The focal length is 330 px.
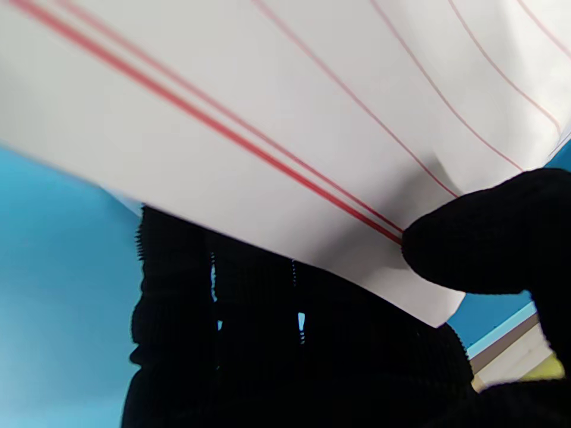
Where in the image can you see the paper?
(289, 119)

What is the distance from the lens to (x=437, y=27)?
0.374ft

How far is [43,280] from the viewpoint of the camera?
0.427 ft

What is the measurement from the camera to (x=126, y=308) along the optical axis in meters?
0.151

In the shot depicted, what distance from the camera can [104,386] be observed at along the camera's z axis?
17.6cm

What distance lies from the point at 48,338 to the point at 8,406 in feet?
0.156

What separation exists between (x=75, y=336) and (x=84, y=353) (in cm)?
1.3

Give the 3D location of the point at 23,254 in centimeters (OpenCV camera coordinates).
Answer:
(-9.0, 1.4, 12.2)

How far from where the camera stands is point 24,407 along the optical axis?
0.541 ft

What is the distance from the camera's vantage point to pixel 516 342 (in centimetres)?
39.8

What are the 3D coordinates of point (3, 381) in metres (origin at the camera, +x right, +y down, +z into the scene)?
(-0.120, 0.072, 0.152)

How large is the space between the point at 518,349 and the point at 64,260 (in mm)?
492

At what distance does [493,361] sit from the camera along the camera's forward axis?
408mm

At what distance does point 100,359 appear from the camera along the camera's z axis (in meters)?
0.164
